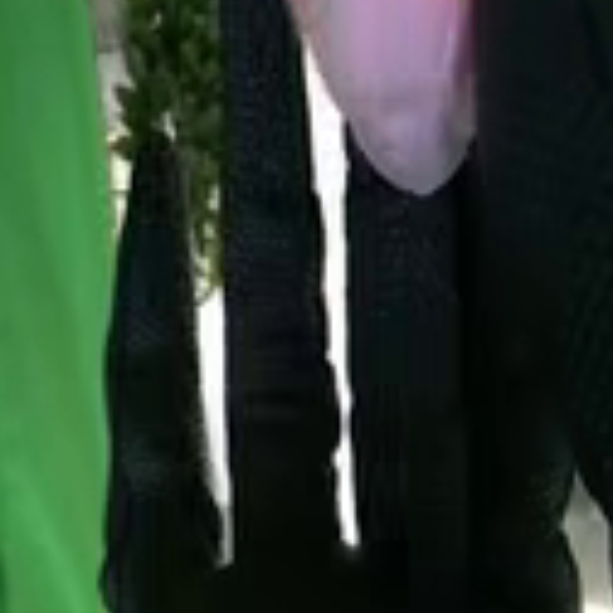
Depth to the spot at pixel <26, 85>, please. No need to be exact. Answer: Roughly 46 inches.
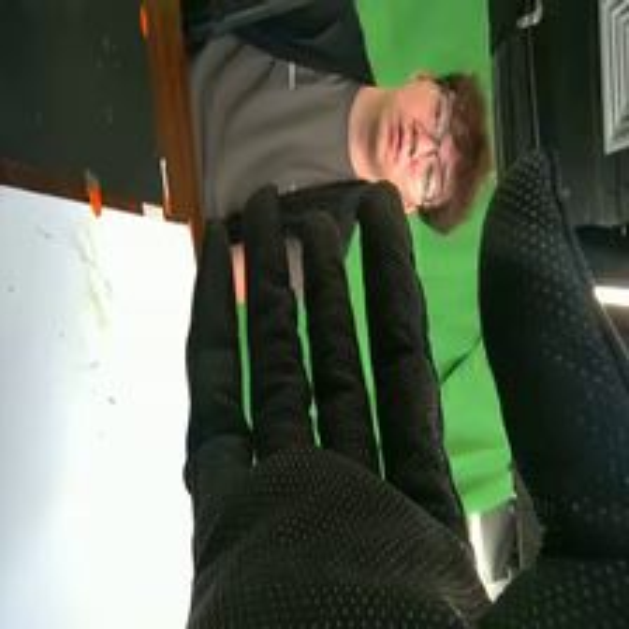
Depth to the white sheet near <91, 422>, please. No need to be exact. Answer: Roughly 8 inches.
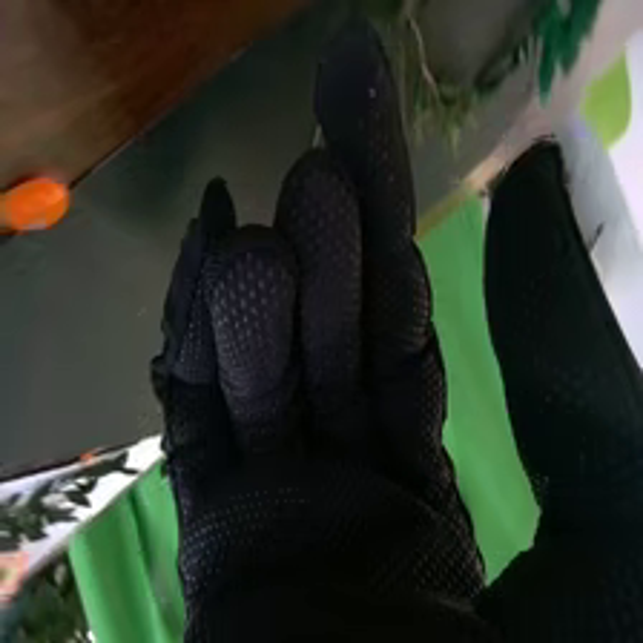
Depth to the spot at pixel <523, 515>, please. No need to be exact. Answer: Roughly 54 inches.
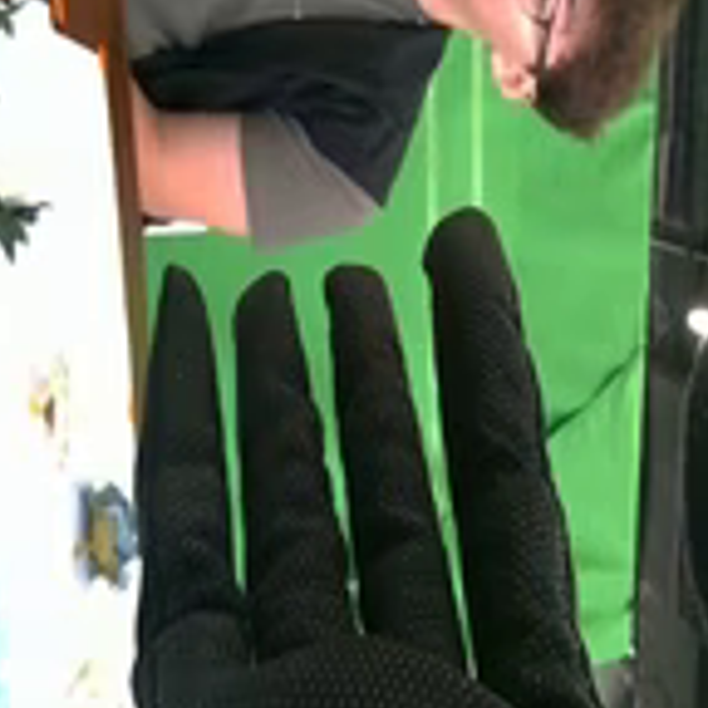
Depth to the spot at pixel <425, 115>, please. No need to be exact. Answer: Roughly 57 inches.
